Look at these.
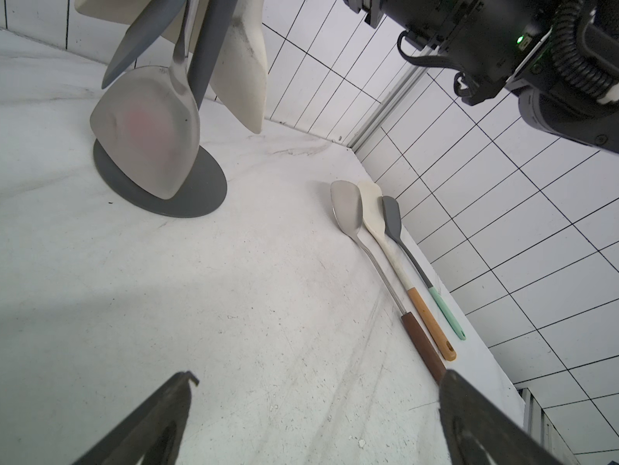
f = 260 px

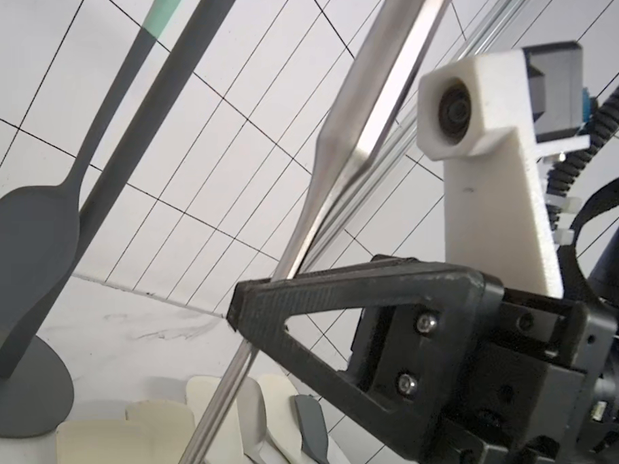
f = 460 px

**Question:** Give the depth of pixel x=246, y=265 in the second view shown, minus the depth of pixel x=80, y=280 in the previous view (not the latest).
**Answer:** 26.0 in

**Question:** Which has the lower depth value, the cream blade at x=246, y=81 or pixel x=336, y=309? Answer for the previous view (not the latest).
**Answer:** the cream blade at x=246, y=81

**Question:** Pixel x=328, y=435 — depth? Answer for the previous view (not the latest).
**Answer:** 9.7 in

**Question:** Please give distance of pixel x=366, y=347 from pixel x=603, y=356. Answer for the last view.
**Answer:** 2.8 in

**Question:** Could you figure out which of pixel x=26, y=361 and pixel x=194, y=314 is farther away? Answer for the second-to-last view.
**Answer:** pixel x=194, y=314

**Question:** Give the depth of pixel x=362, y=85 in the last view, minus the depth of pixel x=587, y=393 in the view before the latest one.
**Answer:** -12.7 in

